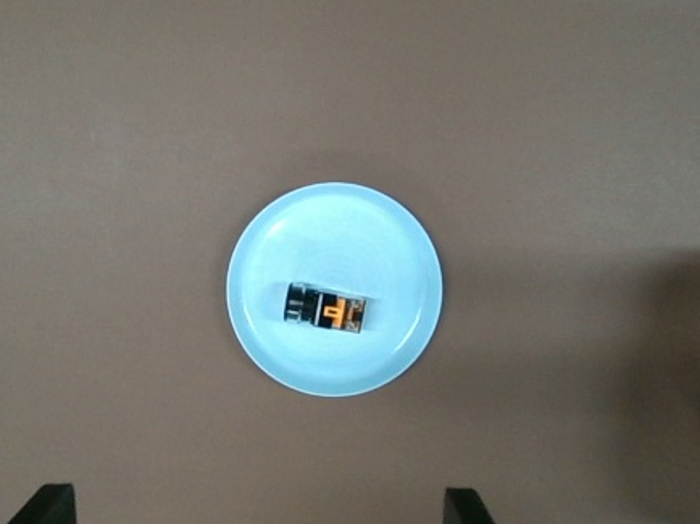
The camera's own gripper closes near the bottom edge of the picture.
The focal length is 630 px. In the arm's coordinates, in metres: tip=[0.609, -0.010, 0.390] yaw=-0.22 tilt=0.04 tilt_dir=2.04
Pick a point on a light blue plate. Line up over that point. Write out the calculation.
Light blue plate: at (342, 237)
Where the gripper would land: (298, 328)
Offset right in the picture ≈ 0.040 m
Offset up in the picture ≈ 0.081 m
Picture right, in the arm's axes = (cos(yaw), sin(yaw)) = (cos(-0.22), sin(-0.22)) = (0.976, -0.218)
Picture up, in the arm's axes = (-sin(yaw), cos(yaw)) = (0.218, 0.976)
Move = offset right × picture right + offset up × picture up = 0.040 × (0.976, -0.218) + 0.081 × (0.218, 0.976) = (0.057, 0.070) m
Target = tip + move = (0.609, -0.010) + (0.057, 0.070) = (0.666, 0.060) m
Length of the move = √(0.057² + 0.070²) = 0.090 m
Lined up already (within 0.02 m)? 0.090 ≥ 0.02, so no
